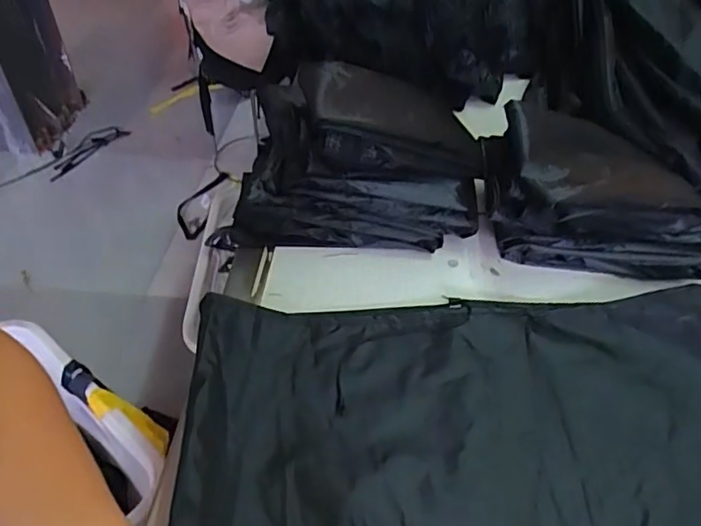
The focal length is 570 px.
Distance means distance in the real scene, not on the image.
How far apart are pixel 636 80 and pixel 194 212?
1489mm

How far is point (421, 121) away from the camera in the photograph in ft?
3.160

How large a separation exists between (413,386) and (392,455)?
0.088 m

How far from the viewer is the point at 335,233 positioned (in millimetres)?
758

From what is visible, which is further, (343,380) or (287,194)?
(287,194)

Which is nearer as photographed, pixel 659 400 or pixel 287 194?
pixel 659 400

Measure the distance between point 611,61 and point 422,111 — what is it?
0.369m

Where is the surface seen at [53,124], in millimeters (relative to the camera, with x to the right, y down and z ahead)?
(-1160, -539, 2212)

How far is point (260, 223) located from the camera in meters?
0.753

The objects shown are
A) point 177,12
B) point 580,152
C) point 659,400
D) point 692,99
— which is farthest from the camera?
point 177,12

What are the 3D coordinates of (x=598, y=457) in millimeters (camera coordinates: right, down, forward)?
(244, 191, 557)

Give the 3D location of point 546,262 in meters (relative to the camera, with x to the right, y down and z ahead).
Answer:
(0.264, -0.001, 0.765)

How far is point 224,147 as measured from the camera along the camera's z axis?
2.467 metres

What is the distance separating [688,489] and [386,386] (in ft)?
0.977

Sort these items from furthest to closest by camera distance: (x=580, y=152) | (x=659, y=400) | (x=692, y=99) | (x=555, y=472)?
(x=692, y=99), (x=580, y=152), (x=659, y=400), (x=555, y=472)

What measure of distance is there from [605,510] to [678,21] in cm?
104.9

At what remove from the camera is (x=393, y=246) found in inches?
30.02

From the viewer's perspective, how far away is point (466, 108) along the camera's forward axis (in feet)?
3.547

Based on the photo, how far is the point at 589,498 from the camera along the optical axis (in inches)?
20.70

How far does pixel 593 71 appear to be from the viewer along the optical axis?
1039mm

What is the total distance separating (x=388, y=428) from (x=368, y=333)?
129 mm

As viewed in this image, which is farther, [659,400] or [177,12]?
[177,12]

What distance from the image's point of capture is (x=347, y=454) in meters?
0.542
